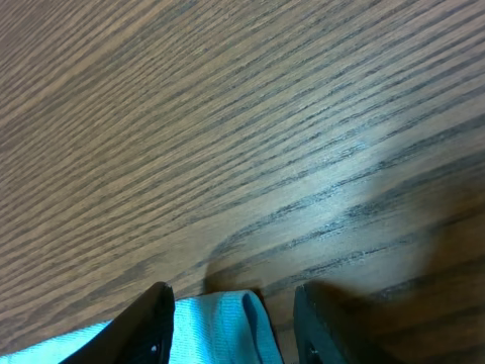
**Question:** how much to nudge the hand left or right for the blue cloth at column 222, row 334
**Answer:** left by 0.3 cm

